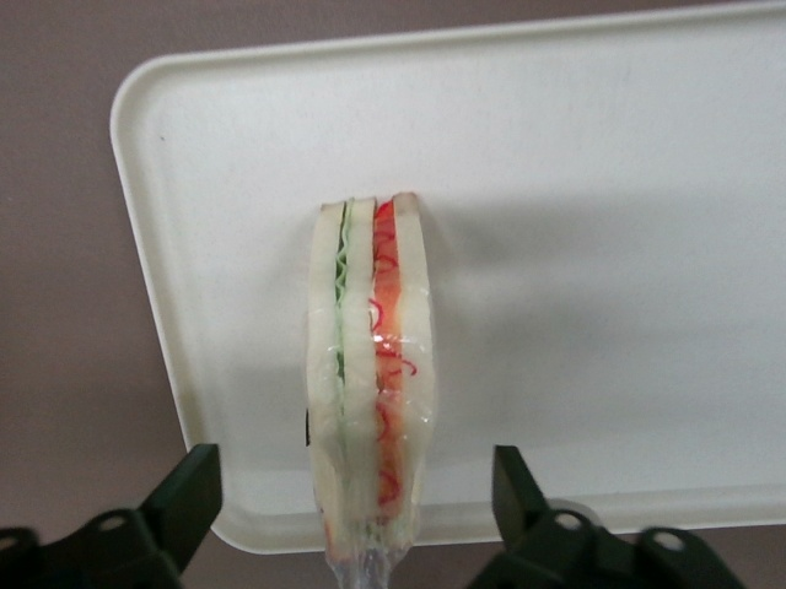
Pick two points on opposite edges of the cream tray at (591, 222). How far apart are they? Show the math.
True size ≈ 27.2 cm
Opposite edges: (446, 33), (477, 541)
Apparent size = √((477 − 446)² + (541 − 33)²) = 509 px
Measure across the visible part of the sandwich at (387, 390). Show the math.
True size ≈ 4.4 cm
Opposite edges: (307, 392), (436, 389)
Apparent size = √((436 − 307)² + (392 − 389)²) = 129 px
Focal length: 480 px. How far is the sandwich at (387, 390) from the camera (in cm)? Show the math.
Depth = focal length × true size ÷ apparent size = 480 × 4.4 ÷ 129 = 16.4 cm
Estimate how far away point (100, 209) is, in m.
0.23
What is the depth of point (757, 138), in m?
0.22
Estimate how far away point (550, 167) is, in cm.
22.4
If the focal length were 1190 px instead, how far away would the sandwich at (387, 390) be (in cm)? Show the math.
Depth = focal length × true size ÷ apparent size = 1190 × 4.4 ÷ 129 = 40.6 cm
